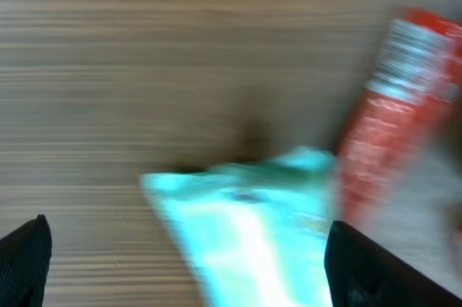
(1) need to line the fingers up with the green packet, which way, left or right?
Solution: right
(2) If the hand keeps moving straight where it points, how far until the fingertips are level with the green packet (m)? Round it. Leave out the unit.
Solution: 0.06
